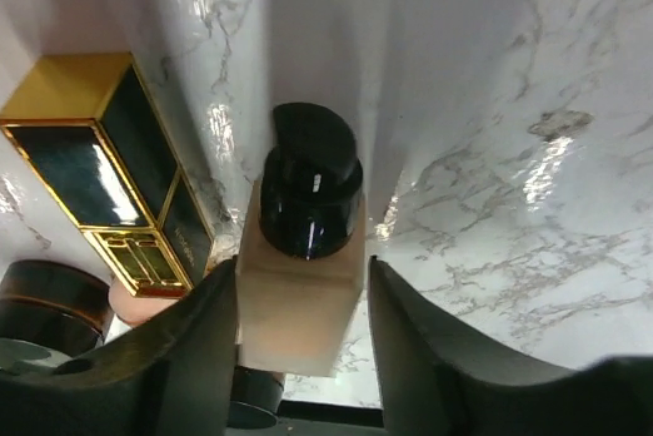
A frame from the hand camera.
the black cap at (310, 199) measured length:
3.5 centimetres
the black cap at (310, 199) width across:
2.2 centimetres
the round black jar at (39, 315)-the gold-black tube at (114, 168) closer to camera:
The gold-black tube
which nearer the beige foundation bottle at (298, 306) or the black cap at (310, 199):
The black cap
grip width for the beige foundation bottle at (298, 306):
3.0 centimetres
